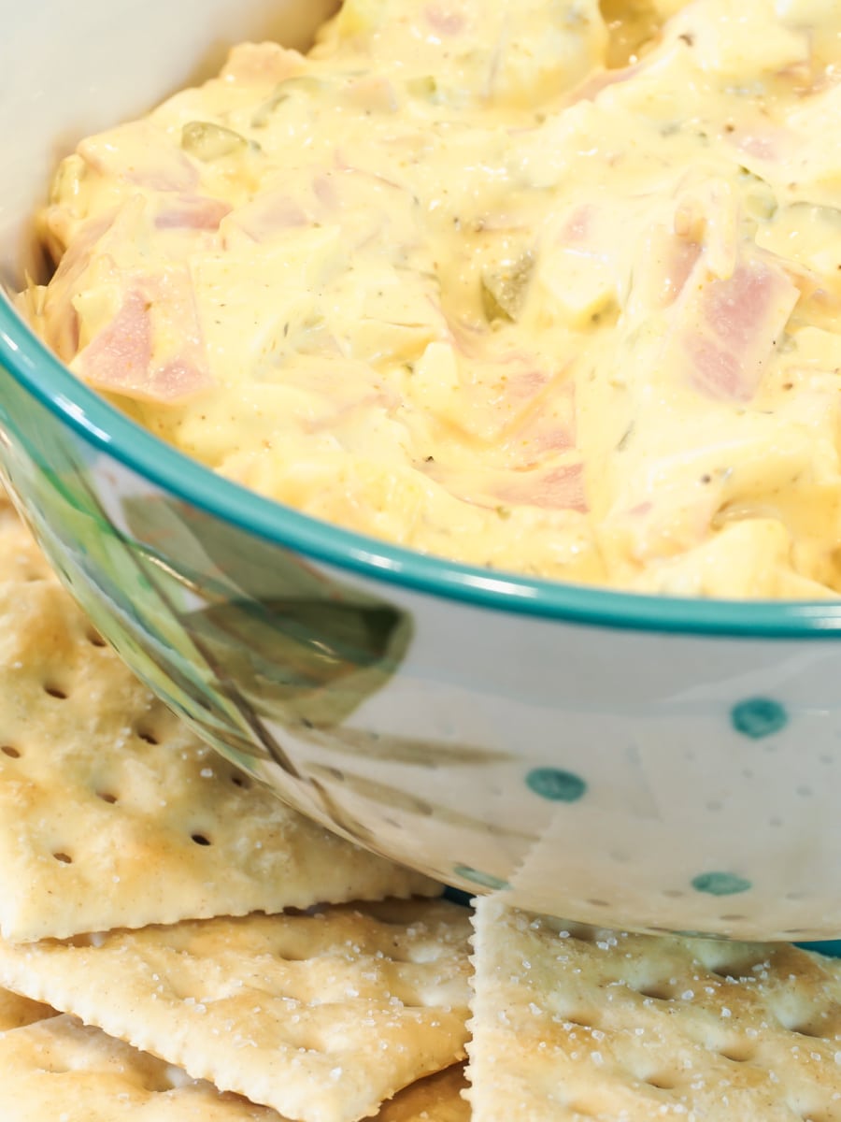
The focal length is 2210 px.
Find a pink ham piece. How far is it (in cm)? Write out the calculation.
Location: (730, 326)
Endpoints: (697, 389), (766, 262)
Apparent size = √((766 − 697)² + (389 − 262)²) = 145 px
True size ≈ 1.7 cm
Distance from the camera = focal length × true size ÷ apparent size = 2210 × 1.7 ÷ 145 = 25.9 cm
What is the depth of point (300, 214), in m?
0.28
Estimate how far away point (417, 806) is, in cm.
23.2
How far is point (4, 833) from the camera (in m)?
0.27
